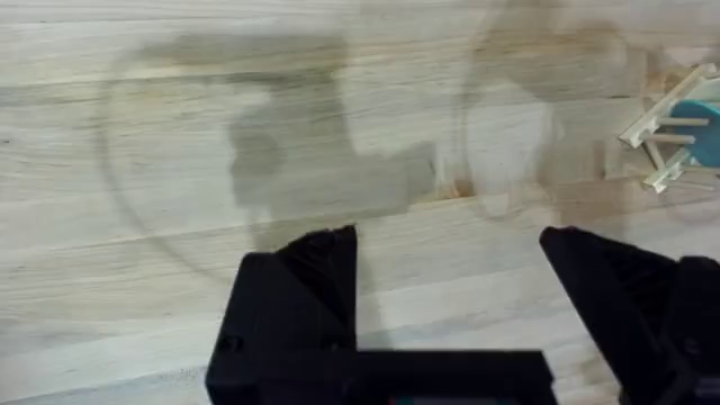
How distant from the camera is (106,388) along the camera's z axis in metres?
0.394

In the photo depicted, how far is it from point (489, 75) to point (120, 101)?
34.0cm

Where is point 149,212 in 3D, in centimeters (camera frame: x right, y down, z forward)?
(-18.7, 0.5, 36.8)

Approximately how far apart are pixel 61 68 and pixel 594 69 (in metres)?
0.501

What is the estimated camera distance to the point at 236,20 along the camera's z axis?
1.147 ft

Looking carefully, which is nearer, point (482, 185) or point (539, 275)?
point (482, 185)

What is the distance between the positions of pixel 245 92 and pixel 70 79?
138 mm

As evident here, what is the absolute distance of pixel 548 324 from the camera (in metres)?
0.495

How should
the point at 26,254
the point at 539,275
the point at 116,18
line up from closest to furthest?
the point at 116,18 < the point at 26,254 < the point at 539,275

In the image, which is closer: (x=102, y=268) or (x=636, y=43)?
(x=102, y=268)

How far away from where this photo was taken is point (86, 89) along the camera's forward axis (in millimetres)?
337

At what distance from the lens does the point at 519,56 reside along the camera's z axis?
1.352ft

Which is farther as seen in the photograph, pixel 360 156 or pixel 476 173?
pixel 476 173

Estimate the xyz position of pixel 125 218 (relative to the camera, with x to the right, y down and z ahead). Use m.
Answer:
(-0.206, 0.011, 0.365)

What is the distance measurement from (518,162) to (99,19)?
0.407 metres

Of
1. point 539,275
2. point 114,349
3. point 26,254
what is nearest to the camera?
point 26,254

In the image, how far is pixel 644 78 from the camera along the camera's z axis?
0.449 meters

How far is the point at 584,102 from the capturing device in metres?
0.439

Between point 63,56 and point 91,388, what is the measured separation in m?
0.301

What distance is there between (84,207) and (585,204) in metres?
0.511

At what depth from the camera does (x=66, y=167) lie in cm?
34.6

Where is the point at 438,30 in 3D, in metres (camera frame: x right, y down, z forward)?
(0.077, -0.167, 0.389)

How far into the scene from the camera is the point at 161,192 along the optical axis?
1.204ft
